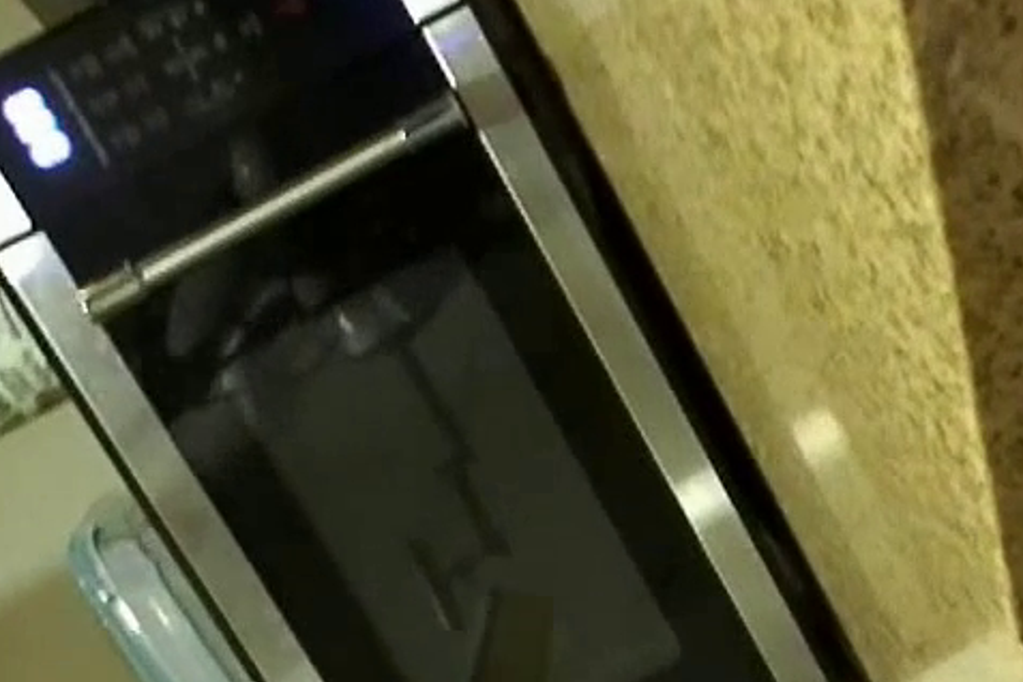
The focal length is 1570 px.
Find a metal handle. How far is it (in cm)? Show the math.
Location: (142, 275)
Edges: (85, 308), (458, 105)
Size in the image = √((458 - 85)² + (308 - 105)²) = 425 px
Actual size ≈ 20.2 cm
Depth = focal length × actual size / size in the image = 1570 × 20.2 / 425 = 74.6 cm
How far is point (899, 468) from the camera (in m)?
0.486
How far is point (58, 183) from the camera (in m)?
0.736
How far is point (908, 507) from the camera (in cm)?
50.3
